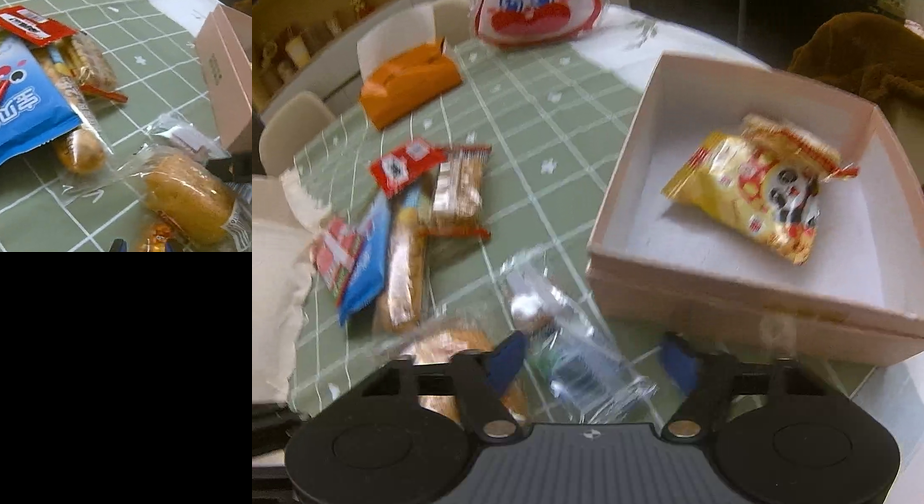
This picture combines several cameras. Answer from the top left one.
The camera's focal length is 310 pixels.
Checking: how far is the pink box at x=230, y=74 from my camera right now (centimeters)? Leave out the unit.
29.8
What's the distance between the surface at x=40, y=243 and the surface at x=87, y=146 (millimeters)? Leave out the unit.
70
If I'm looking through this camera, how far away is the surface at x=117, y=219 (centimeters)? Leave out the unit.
20.5
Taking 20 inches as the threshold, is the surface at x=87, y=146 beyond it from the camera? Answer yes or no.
No.
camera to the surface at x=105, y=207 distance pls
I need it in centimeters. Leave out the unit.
20.9
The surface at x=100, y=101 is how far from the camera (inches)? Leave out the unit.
11.0
